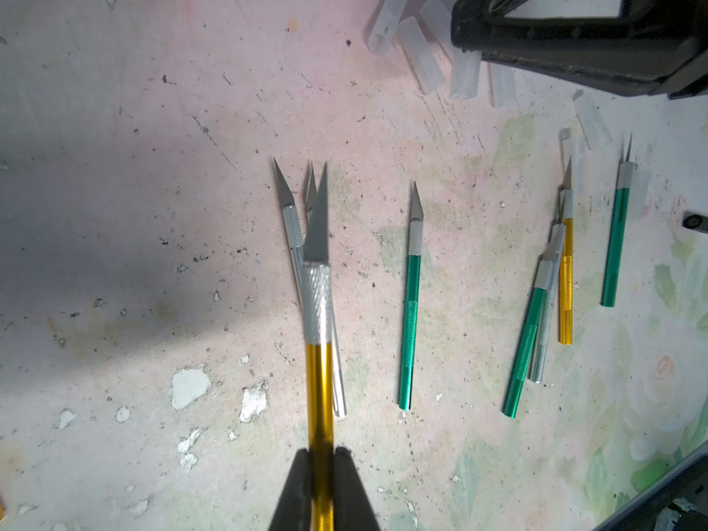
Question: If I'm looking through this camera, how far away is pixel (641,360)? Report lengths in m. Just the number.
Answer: 0.30

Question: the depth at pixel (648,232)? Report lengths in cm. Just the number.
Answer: 30

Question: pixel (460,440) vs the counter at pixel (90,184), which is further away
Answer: pixel (460,440)

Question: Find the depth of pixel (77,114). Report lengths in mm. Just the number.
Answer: 121

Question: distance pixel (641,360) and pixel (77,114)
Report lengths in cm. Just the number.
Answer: 45

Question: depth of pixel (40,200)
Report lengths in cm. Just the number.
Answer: 12

